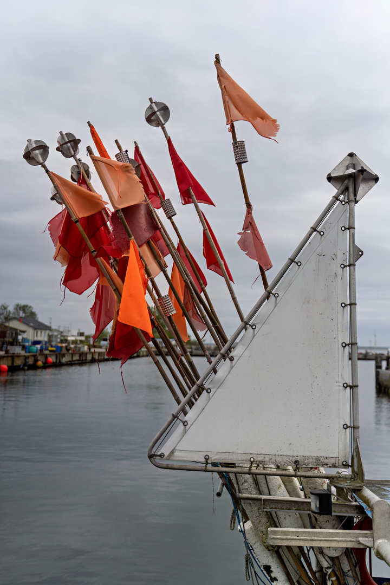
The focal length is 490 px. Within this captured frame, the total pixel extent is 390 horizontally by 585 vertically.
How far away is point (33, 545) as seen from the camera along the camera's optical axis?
503 inches

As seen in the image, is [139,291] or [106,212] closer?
[139,291]

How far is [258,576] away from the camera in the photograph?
6699 millimetres

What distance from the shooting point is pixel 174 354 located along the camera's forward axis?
720cm

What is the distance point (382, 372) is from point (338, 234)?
54.5m

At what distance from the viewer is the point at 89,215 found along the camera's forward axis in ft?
21.8

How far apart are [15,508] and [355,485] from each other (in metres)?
14.1

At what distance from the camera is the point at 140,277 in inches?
229

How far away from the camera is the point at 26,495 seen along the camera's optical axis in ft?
55.7

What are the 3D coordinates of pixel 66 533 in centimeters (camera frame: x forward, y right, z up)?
(1366, -362, -678)

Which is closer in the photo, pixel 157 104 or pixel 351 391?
pixel 351 391

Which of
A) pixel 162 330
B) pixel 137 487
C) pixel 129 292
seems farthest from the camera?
pixel 137 487

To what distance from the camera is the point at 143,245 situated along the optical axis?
24.0ft

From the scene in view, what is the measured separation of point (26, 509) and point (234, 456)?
13.2m

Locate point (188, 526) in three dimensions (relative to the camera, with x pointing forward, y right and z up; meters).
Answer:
(14.55, -0.20, -7.01)

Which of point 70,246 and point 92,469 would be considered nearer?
point 70,246

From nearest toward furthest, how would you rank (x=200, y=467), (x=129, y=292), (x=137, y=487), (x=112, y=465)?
(x=200, y=467)
(x=129, y=292)
(x=137, y=487)
(x=112, y=465)

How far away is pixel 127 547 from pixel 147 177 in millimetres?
10191

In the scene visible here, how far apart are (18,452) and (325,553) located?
21.7m

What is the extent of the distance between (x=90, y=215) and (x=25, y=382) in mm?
51940

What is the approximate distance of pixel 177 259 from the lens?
6996mm

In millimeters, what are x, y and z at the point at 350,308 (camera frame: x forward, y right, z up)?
(4988, 1601, -164)

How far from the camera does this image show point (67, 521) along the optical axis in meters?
14.5
